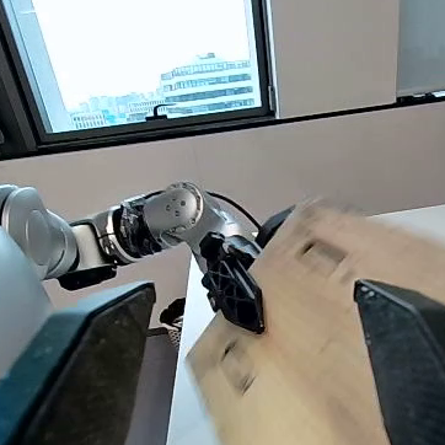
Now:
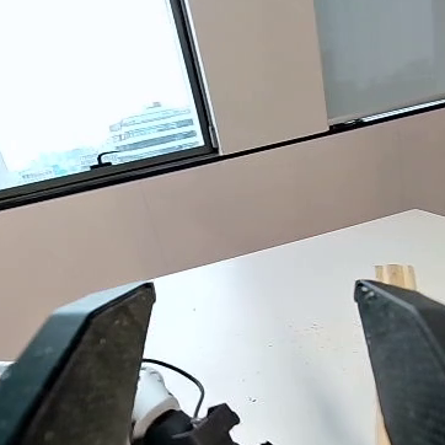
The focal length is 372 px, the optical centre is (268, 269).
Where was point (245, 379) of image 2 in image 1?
hidden
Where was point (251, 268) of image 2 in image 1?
hidden
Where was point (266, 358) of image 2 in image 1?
hidden
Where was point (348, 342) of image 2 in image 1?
hidden
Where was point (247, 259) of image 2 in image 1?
hidden
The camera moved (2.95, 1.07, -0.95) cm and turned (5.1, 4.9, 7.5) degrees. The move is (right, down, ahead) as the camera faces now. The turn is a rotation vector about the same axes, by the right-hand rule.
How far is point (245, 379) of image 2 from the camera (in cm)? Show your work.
In image 1: hidden, so can't triangulate
Depth ≈ 50.9 cm
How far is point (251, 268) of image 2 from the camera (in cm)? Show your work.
In image 1: hidden, so can't triangulate
Depth ≈ 85.0 cm
